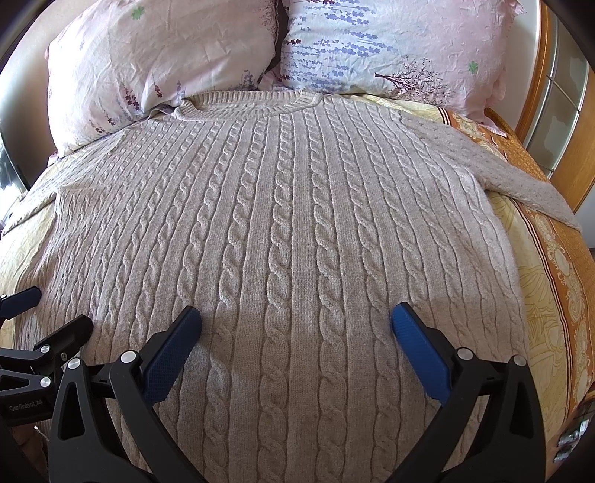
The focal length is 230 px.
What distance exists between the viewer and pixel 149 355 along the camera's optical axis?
0.061 metres

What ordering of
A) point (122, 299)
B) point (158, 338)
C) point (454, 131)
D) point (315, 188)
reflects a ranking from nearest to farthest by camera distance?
point (158, 338), point (122, 299), point (315, 188), point (454, 131)

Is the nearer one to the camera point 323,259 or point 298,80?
point 323,259

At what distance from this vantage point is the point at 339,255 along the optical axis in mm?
127

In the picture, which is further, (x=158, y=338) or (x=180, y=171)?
(x=180, y=171)

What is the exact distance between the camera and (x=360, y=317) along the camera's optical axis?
0.343 ft

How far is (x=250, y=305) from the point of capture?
109 millimetres

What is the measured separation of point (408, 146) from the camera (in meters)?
0.201

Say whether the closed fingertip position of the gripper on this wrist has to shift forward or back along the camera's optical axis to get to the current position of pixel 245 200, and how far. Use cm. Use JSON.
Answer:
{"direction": "forward", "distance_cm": 2.5}

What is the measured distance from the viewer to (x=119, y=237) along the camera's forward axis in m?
0.137

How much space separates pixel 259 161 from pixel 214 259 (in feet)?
0.329

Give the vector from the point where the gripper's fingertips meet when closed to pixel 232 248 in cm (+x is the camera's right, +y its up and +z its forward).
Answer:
(-3.9, 3.2, 0.2)

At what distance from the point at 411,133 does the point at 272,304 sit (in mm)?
236

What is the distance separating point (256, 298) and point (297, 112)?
0.234 meters

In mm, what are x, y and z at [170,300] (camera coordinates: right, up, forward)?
(-69, -32, 110)

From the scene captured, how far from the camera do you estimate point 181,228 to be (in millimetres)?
140

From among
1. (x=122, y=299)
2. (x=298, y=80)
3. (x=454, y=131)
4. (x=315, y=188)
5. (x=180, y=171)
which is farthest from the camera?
(x=298, y=80)

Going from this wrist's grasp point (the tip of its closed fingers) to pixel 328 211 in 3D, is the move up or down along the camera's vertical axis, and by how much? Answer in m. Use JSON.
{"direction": "up", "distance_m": 0.055}

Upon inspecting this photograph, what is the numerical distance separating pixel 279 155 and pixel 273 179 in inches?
1.45

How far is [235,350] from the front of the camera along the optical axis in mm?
95

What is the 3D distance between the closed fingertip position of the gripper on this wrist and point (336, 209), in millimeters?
65

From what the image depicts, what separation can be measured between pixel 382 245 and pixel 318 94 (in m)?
0.253

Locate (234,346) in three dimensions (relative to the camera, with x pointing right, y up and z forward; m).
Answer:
(-0.030, -0.049, 0.097)

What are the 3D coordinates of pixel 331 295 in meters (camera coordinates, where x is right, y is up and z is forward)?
(0.017, -0.027, 0.112)

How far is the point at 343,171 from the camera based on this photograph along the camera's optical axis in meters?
0.176

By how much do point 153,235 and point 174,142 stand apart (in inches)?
5.70

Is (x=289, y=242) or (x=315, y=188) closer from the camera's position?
(x=289, y=242)
